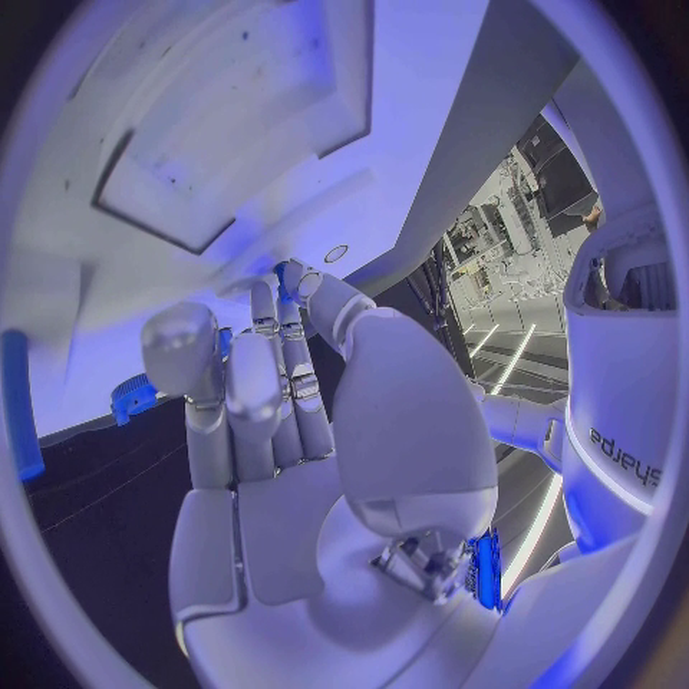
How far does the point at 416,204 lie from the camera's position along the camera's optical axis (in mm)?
158

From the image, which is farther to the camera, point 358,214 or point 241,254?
point 358,214

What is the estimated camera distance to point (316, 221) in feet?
0.34

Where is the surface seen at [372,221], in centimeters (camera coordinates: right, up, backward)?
(2.9, 8.0, -14.6)

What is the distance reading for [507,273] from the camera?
2.42 m

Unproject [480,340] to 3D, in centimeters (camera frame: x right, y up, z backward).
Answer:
(338.0, 5.5, -383.9)

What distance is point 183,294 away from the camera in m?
0.09

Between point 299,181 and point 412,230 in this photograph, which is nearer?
point 299,181

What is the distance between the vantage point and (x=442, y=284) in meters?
0.60

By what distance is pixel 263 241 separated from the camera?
93mm

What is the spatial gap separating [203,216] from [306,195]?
5.2 cm

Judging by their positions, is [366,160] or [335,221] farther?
[335,221]

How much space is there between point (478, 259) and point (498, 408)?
3.31 metres

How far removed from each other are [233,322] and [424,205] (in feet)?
0.69

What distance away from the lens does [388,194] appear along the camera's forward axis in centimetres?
11.9

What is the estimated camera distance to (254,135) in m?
0.03

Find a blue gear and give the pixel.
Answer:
(132, 395)

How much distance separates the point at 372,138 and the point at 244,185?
0.06 m
